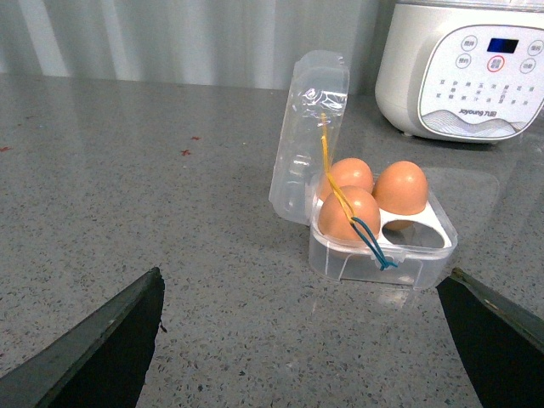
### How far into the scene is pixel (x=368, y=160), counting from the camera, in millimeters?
Around 413 mm.

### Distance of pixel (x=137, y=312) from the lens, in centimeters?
Approximately 8.2 cm.

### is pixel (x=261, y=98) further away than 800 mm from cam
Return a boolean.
False

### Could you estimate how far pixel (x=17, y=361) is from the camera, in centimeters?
It's about 17.5 cm away.

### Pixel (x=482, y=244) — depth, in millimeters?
I'd estimate 281 mm.

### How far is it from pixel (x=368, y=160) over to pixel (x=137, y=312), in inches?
~14.7 in

